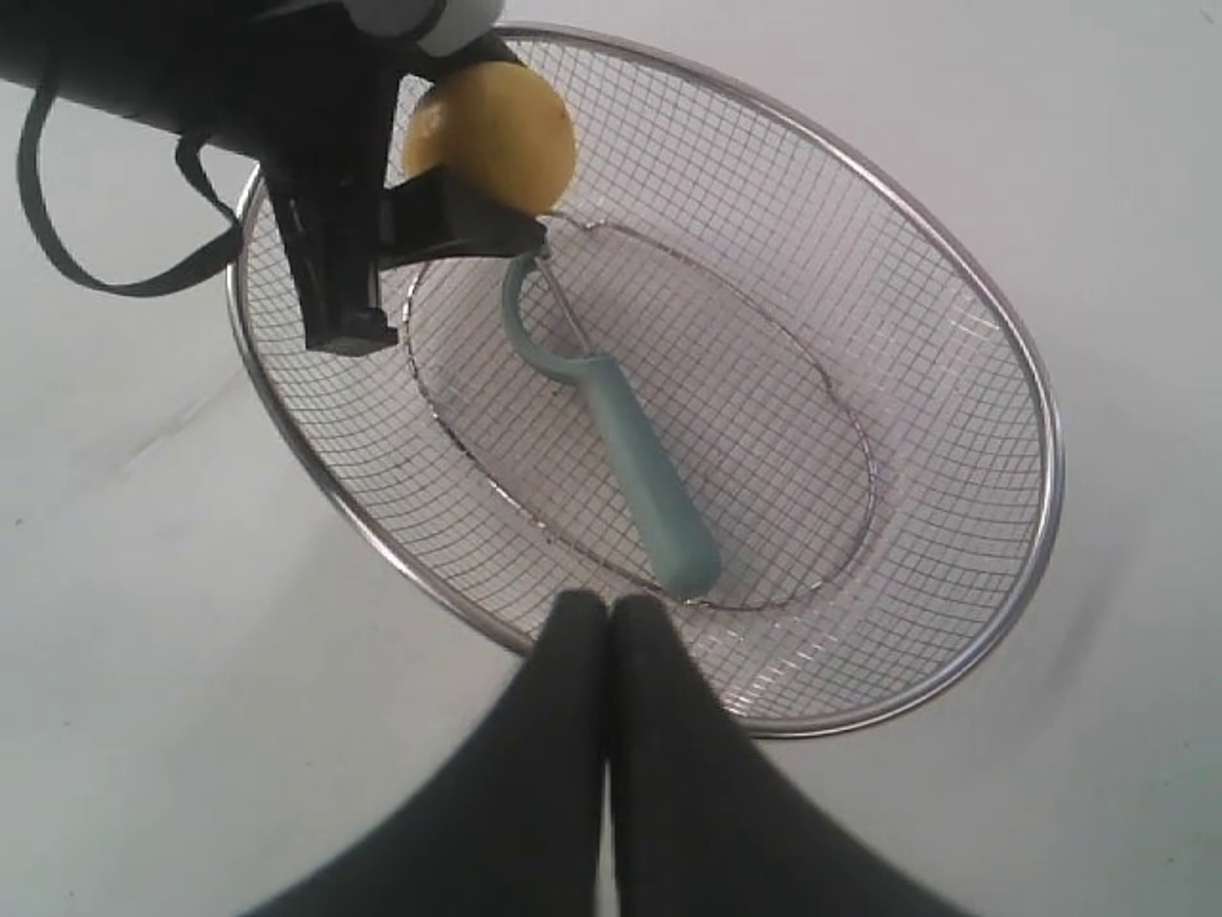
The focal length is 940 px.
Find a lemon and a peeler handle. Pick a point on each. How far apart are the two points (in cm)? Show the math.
Lemon: pixel (489, 123), depth: about 26.5 cm
Peeler handle: pixel (684, 558), depth: about 34.9 cm
Gap in the image plane: about 14.8 cm
Depth gap = 34.9 - 26.5 = 8.4 cm
Distance = sqrt(gap in the image plane^2 + depth gap^2) = sqrt(14.8^2 + 8.4^2) = 17.0 cm
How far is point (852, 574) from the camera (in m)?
0.348
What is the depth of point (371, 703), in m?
0.349
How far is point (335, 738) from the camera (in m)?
0.346
